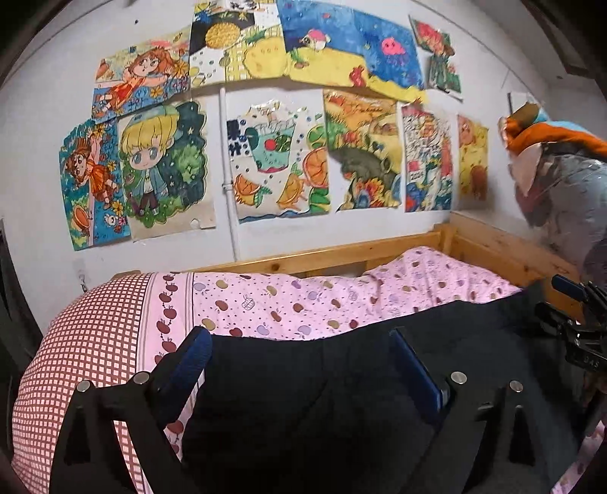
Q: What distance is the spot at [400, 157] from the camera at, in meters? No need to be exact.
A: 0.65
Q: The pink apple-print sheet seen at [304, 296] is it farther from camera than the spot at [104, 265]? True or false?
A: False.
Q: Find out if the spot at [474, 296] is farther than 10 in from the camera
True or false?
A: True.
